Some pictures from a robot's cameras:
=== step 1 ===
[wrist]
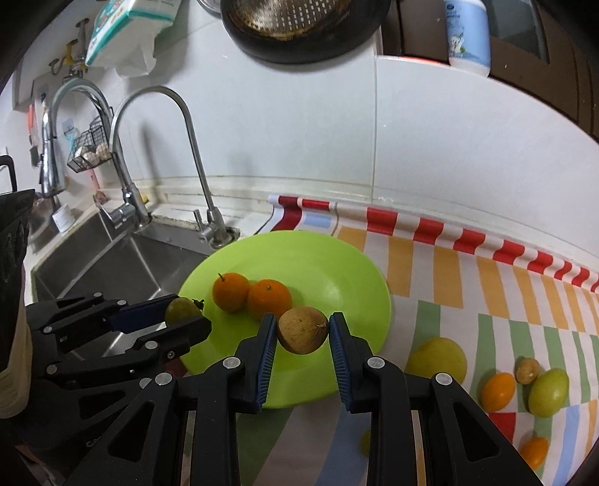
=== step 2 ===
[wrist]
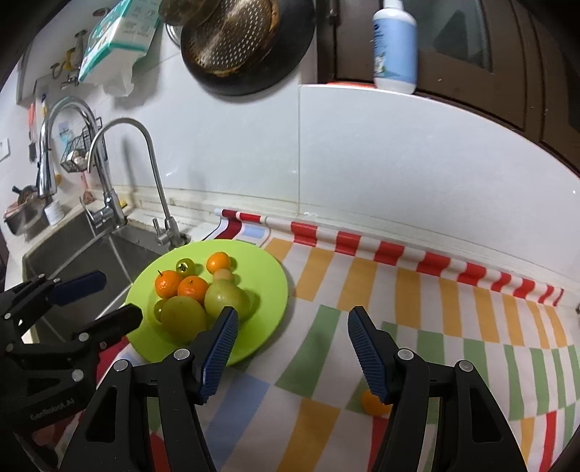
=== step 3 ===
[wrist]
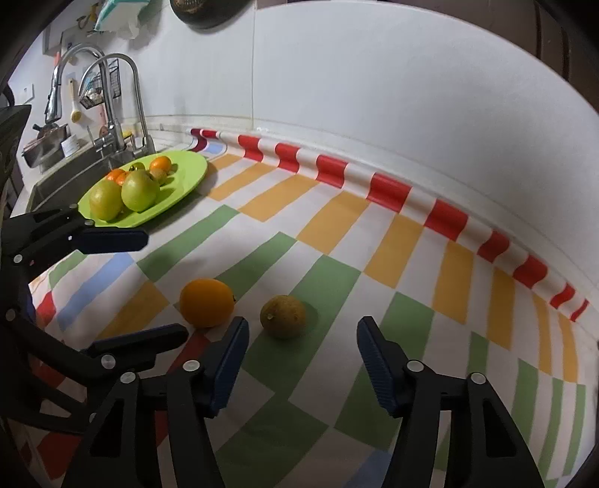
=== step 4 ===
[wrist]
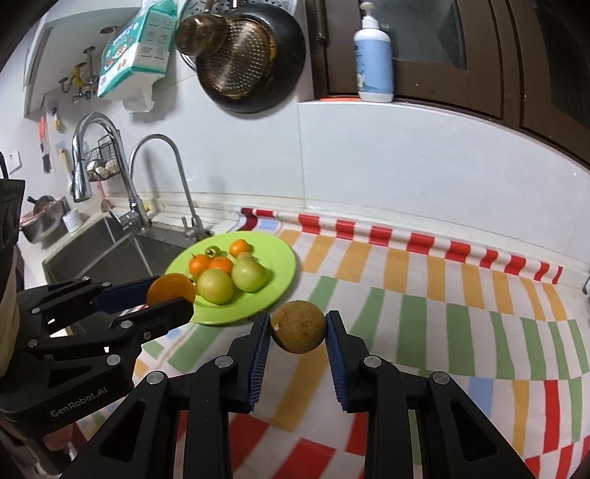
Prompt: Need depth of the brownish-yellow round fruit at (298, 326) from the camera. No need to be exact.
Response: In camera coordinates, the brownish-yellow round fruit at (298, 326) has a depth of 10 cm.

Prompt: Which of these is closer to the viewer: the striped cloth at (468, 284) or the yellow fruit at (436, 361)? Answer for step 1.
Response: Between the striped cloth at (468, 284) and the yellow fruit at (436, 361), the lens is nearest to the yellow fruit.

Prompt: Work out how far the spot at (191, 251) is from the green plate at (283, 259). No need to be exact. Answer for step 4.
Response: distance from the spot at (191, 251) to the green plate at (283, 259) is roughly 18 cm

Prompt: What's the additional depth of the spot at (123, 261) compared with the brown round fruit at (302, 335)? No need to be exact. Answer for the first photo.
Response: Relative to the camera, the spot at (123, 261) is deeper than the brown round fruit at (302, 335) by 33 cm.

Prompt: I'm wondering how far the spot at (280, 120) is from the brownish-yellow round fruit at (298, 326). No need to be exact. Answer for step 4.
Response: A string stretched from the brownish-yellow round fruit at (298, 326) to the spot at (280, 120) would measure 38 cm.

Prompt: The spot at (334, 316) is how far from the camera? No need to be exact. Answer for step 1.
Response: The distance between the camera and the spot at (334, 316) comes out to 12 cm.

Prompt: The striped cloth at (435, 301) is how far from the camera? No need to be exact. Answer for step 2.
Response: Seen from the camera, the striped cloth at (435, 301) lies at a depth of 26 cm.

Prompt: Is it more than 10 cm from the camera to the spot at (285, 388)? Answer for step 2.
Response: yes

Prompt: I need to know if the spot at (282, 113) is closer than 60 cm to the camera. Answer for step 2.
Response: yes

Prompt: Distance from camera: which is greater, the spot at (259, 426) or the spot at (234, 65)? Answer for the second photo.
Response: Of the spot at (259, 426) and the spot at (234, 65), the more distant from the viewpoint is the spot at (234, 65).

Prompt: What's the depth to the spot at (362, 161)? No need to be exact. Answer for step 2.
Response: The estimated depth of the spot at (362, 161) from the camera is 28 cm.

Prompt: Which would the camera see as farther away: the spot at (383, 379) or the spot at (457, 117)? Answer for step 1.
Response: Of the spot at (383, 379) and the spot at (457, 117), the more distant from the viewpoint is the spot at (457, 117).

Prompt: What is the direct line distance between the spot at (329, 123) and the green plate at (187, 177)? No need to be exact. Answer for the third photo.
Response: The distance separating the spot at (329, 123) and the green plate at (187, 177) is roughly 19 cm.

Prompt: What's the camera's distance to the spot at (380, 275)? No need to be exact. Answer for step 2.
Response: The camera sees the spot at (380, 275) at a depth of 30 cm.

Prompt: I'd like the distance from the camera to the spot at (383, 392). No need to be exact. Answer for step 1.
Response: The z-distance from the camera to the spot at (383, 392) is 6 cm.

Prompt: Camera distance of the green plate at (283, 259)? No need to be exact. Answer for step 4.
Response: Seen from the camera, the green plate at (283, 259) lies at a depth of 37 cm.

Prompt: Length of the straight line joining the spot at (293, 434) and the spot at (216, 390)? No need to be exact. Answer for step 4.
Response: The distance separating the spot at (293, 434) and the spot at (216, 390) is roughly 17 cm.

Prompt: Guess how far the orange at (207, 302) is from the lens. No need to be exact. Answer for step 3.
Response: The photo places the orange at (207, 302) at a depth of 13 cm.

